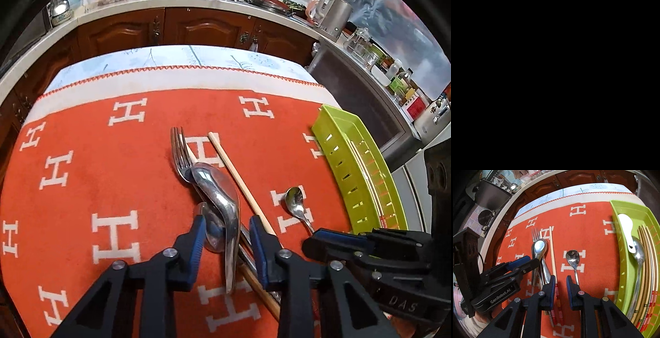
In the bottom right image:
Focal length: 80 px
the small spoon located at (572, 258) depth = 15 centimetres.
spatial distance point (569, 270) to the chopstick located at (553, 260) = 4 centimetres.
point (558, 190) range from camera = 31 centimetres.
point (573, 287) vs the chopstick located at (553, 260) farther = The chopstick located at (553, 260).
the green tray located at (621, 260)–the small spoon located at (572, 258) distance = 9 centimetres.
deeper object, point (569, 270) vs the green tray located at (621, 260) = Point (569, 270).
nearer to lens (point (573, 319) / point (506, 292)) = Point (506, 292).
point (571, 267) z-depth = 15 centimetres.
